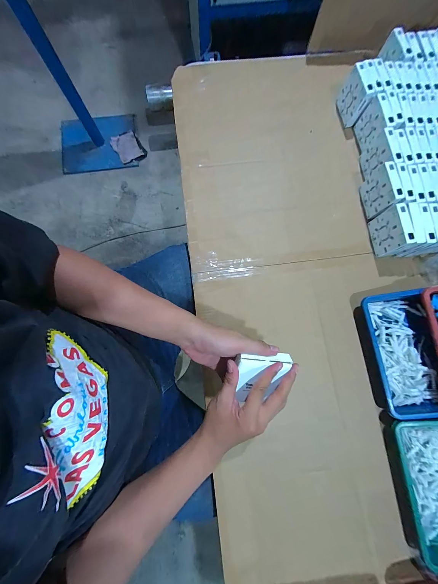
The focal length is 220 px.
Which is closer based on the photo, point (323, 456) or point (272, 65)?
point (323, 456)

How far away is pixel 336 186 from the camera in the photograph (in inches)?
22.29

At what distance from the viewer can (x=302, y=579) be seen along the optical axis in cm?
40.1

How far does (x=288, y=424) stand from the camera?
497 mm

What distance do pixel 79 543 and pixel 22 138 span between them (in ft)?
6.031

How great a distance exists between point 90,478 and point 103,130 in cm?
163.1

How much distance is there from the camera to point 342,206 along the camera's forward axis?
559mm

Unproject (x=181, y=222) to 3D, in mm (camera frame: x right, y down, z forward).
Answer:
(-217, -405, 1302)

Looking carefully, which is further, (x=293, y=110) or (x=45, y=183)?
(x=45, y=183)

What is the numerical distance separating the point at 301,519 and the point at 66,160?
181.5cm

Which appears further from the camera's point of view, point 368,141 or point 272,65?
point 272,65

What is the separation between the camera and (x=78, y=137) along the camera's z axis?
1.289 metres

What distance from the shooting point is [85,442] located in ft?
0.819

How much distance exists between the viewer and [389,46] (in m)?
0.559

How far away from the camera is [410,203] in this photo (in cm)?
46.0

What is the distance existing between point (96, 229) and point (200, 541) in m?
1.634

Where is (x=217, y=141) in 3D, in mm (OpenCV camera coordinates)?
(-3, -388, 575)

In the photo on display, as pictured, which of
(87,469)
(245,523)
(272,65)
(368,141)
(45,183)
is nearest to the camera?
(87,469)

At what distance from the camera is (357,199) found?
56.1 cm

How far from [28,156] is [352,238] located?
70.39 inches

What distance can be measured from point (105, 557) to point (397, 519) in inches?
19.22

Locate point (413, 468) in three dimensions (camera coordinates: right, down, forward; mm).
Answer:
(362, 330, 416)

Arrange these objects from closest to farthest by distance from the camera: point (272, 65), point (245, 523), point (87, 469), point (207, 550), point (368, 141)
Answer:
point (87, 469)
point (245, 523)
point (368, 141)
point (272, 65)
point (207, 550)
